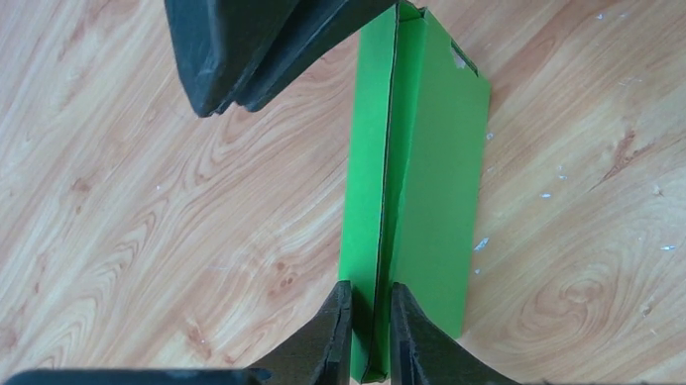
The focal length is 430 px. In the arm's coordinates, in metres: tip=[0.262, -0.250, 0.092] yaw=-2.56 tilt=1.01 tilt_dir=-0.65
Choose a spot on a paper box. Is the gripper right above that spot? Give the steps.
Paper box: pixel (434, 178)
Spot straight below the gripper: (444, 281)
Offset right in the picture ≈ 0.014 m, after correcting for the viewing angle (in raw pixels, the point is left of the landing spot)
Offset up in the picture ≈ 0.042 m
Picture right, in the arm's axes = (cos(yaw), sin(yaw)) = (cos(-2.56), sin(-2.56)) = (-0.836, -0.549)
Picture up, in the arm's axes = (-sin(yaw), cos(yaw)) = (0.549, -0.836)
Move = offset right * picture right + offset up * picture up = 0.014 * (-0.836, -0.549) + 0.042 * (0.549, -0.836) = (0.011, -0.043) m
Target = tip + move = (0.262, -0.250) + (0.011, -0.043) = (0.273, -0.293) m
Length of the move = sqrt(0.011^2 + (-0.043)^2) = 0.044 m
Lined up (within 0.02 m)? 0.044 >= 0.02, so no
